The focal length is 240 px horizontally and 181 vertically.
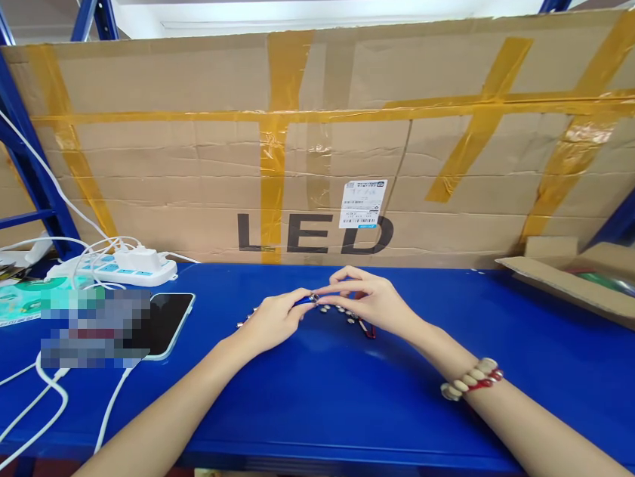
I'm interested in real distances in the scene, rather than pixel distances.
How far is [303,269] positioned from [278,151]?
0.352 meters

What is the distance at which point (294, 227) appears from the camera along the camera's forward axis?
1.723 ft

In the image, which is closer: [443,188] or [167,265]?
[167,265]

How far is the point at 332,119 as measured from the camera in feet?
1.385

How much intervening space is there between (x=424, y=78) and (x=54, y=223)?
2.581ft

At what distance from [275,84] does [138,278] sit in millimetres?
511

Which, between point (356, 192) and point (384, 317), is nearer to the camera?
point (384, 317)

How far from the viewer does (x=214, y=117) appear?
15.02 inches

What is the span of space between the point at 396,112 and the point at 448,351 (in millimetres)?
450

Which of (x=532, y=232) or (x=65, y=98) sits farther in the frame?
(x=532, y=232)

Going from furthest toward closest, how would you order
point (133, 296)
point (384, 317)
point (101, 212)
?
point (101, 212) > point (133, 296) > point (384, 317)

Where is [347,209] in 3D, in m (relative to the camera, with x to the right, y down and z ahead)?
(0.057, -0.078, 0.518)

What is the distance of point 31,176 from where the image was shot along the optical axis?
33.5 centimetres

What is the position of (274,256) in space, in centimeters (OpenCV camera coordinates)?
(-10.0, 5.5, 55.4)

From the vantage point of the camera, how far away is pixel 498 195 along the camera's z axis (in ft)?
1.816

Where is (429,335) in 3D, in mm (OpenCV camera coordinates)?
(110, 133, 284)

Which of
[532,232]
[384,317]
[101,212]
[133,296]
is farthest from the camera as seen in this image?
[532,232]

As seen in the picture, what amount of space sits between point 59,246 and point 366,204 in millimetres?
694

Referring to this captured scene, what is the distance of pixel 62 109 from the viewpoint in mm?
314

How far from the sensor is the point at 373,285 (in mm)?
312

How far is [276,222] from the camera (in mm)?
511

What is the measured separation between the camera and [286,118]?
410mm

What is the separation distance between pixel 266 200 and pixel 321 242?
176 mm
